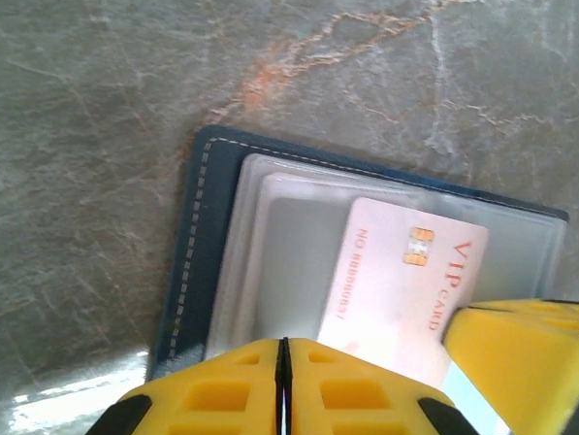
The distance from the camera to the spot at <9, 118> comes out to 7.7 centimetres.
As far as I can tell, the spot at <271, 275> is 10.5 centimetres from the camera.
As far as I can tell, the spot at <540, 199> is 16.2 centimetres from the camera.
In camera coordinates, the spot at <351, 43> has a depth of 10.8 centimetres.
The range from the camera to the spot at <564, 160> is 16.4 centimetres.
